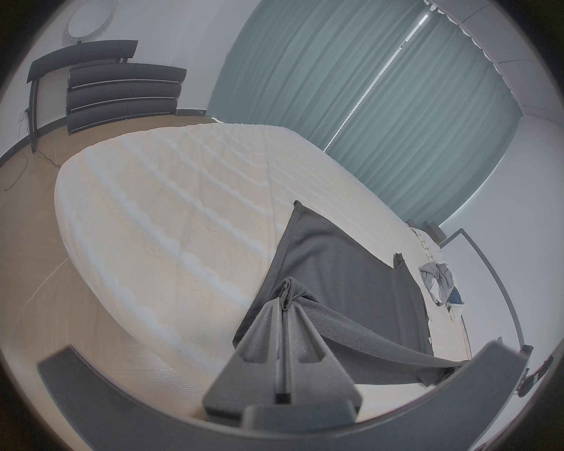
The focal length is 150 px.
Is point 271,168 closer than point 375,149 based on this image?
Yes

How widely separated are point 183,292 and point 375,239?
0.57 m

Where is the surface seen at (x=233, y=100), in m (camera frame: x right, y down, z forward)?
(-0.631, -1.652, 1.599)

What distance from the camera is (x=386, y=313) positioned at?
0.832 feet

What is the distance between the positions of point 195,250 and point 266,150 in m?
0.45

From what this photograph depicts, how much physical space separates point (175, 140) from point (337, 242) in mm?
436

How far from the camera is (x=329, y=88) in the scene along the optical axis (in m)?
1.19

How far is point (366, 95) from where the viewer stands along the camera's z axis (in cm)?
108.9

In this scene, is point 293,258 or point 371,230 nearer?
point 293,258

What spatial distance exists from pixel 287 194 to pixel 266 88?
1.84 m

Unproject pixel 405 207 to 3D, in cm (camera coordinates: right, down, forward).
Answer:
(148.0, -21.9, 149.5)

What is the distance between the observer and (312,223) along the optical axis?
12.76 inches

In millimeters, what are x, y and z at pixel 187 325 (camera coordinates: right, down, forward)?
(-92, 98, 118)

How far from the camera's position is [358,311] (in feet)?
0.73

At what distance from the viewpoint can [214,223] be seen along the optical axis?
0.21m

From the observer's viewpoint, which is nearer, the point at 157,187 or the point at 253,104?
the point at 157,187

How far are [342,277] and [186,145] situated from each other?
1.413 feet

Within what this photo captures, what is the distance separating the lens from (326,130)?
1.44m

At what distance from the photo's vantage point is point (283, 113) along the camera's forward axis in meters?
1.51

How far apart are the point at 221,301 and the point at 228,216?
0.420 ft

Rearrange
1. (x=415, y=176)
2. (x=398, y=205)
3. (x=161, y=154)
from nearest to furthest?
(x=161, y=154)
(x=415, y=176)
(x=398, y=205)

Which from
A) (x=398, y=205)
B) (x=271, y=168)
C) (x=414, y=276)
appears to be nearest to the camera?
(x=271, y=168)

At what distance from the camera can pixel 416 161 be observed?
1.21m
